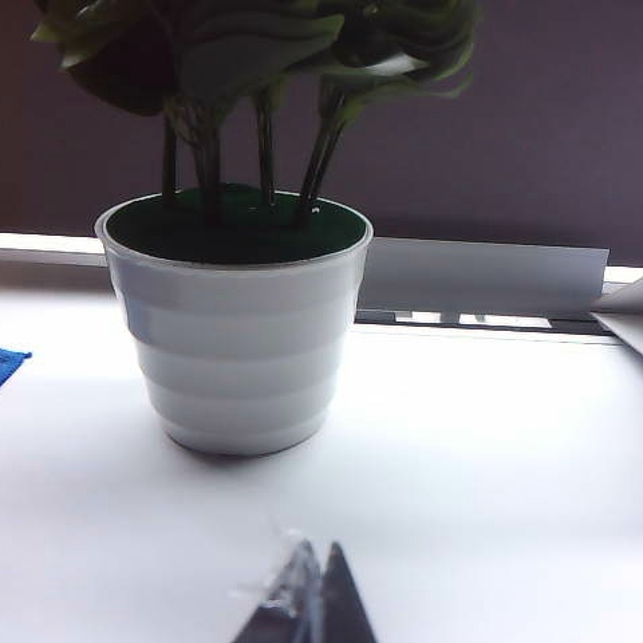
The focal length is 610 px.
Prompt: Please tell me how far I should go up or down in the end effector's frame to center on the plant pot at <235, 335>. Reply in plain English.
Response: The TCP, moving up or down in the gripper's frame to center on the plant pot at <235, 335>, needs to go 0.083 m down.

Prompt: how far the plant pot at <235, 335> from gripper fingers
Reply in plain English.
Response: Right now, the plant pot at <235, 335> is 0.240 m from the gripper tips.

